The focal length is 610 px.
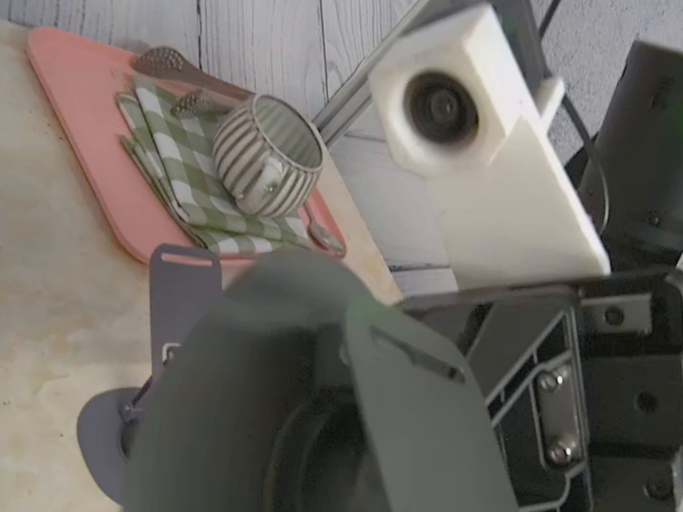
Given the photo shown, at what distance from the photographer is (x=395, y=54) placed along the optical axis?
6.14 inches

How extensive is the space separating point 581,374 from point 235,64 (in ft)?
2.078

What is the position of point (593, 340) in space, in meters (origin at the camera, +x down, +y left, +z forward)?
(0.023, -0.074, 0.173)

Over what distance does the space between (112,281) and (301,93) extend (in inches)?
16.37

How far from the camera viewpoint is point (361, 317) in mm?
89

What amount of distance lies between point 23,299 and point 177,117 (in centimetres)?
26.8

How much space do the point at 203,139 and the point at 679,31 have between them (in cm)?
49.9

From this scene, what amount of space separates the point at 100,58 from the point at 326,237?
26.9 centimetres

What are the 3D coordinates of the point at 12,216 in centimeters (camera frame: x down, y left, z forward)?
(-2.1, 22.5, 44.4)

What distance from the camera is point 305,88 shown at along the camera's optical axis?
0.809 meters

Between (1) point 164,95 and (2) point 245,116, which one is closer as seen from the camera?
(2) point 245,116

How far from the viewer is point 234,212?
23.79 inches

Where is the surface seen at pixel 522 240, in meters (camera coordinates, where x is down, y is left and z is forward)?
(-0.003, -0.054, 0.182)

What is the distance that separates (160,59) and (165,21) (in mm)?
33

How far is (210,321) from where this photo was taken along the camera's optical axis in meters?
0.095

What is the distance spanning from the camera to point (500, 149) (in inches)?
6.51

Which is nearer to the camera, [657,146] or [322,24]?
[657,146]

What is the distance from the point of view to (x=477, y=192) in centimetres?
17.6

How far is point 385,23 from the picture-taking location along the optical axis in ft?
2.596

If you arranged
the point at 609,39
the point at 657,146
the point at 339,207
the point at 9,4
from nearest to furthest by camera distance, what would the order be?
the point at 657,146 → the point at 9,4 → the point at 609,39 → the point at 339,207

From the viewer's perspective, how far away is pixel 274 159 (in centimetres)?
57.5

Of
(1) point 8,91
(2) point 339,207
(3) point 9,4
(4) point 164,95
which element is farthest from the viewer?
(2) point 339,207
